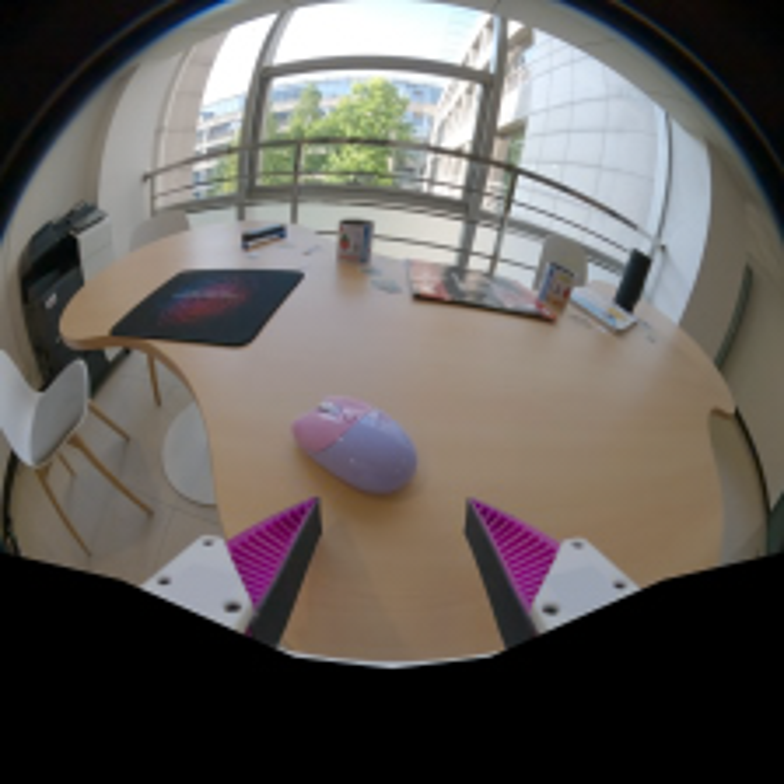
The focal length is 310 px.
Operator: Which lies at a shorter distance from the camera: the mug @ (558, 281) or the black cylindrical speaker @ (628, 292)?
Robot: the mug
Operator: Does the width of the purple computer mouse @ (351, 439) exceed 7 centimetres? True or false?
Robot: false
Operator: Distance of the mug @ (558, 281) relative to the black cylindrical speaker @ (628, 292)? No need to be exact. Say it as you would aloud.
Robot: forty-two centimetres
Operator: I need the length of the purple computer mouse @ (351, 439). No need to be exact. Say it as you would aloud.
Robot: eight centimetres
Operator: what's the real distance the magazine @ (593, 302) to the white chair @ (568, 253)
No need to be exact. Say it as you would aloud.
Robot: ninety-five centimetres
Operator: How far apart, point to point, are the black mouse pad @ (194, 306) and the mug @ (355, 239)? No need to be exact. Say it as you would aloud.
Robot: thirty-two centimetres
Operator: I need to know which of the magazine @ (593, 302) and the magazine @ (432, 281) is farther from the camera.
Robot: the magazine @ (593, 302)
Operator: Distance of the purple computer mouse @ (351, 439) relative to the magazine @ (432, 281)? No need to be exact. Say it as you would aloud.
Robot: forty-one centimetres
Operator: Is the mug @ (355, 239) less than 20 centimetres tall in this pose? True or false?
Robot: true
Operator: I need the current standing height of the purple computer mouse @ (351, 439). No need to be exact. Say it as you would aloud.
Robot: four centimetres
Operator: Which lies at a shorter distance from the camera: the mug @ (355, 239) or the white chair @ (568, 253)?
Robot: the mug
